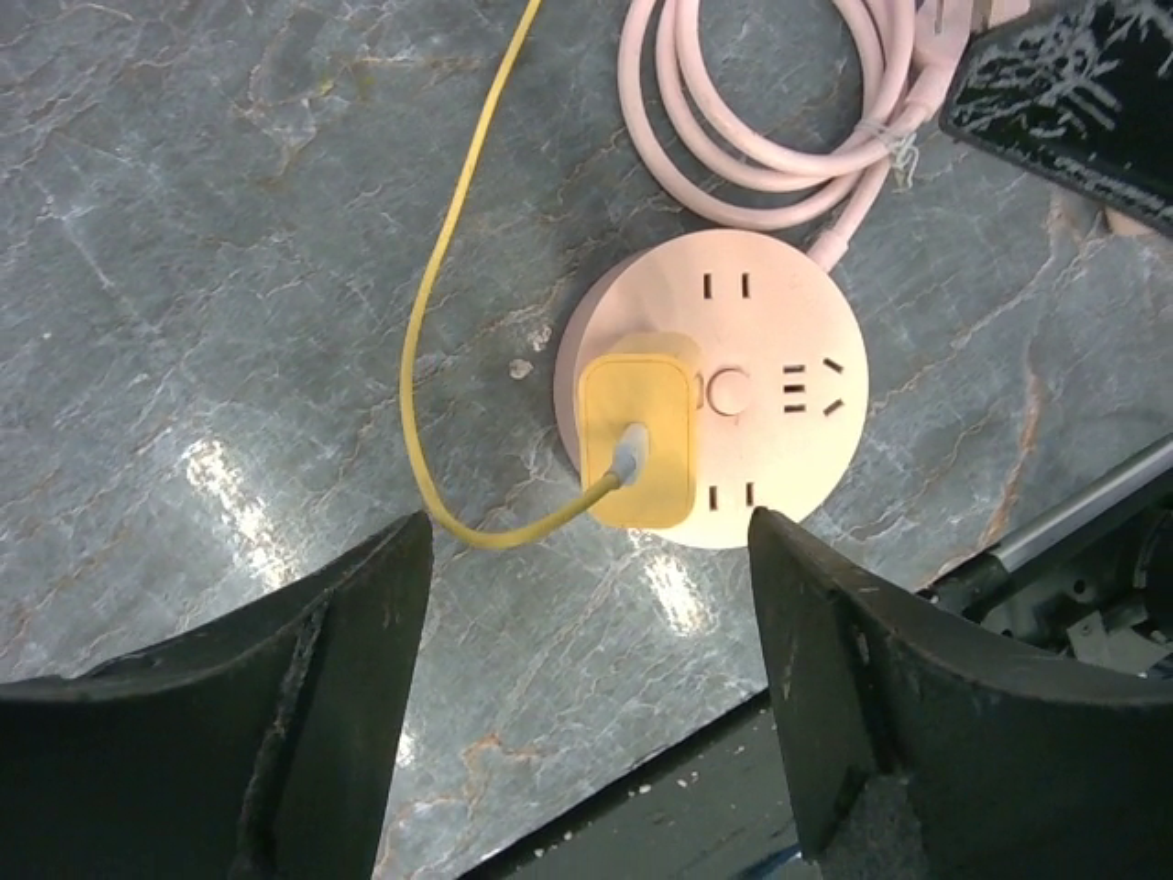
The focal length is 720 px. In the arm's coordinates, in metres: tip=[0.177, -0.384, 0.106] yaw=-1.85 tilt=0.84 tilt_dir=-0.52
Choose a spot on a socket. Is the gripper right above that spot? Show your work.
Socket: at (767, 316)
Where the gripper would land: (519, 480)
Offset right in the image ≈ 0.073 m
Offset up in the image ≈ 0.052 m
Image right, in the arm's axes = (cos(yaw), sin(yaw)) = (cos(-1.85), sin(-1.85)) = (-0.276, -0.961)
Image up, in the arm's axes = (-sin(yaw), cos(yaw)) = (0.961, -0.276)
Move = offset right × image right + offset up × image up = 0.073 × (-0.276, -0.961) + 0.052 × (0.961, -0.276) = (0.030, -0.085) m
New position = tip + move = (0.177, -0.384) + (0.030, -0.085) = (0.207, -0.469) m
Length of the move = √(0.030² + (-0.085)²) = 0.090 m
Lined up (within 0.02 m)? 0.090 ≥ 0.02, so no
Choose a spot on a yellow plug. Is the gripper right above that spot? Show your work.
Yellow plug: at (642, 384)
Where the gripper would land: (519, 480)
Offset right in the image ≈ 0.016 m
Offset up in the image ≈ 0.031 m
Image right, in the arm's axes = (cos(yaw), sin(yaw)) = (cos(-1.85), sin(-1.85)) = (-0.276, -0.961)
Image up, in the arm's axes = (-sin(yaw), cos(yaw)) = (0.961, -0.276)
Move = offset right × image right + offset up × image up = 0.016 × (-0.276, -0.961) + 0.031 × (0.961, -0.276) = (0.025, -0.024) m
New position = tip + move = (0.177, -0.384) + (0.025, -0.024) = (0.202, -0.408) m
Length of the move = √(0.025² + (-0.024)²) = 0.035 m
Lined up (within 0.02 m)? 0.035 ≥ 0.02, so no
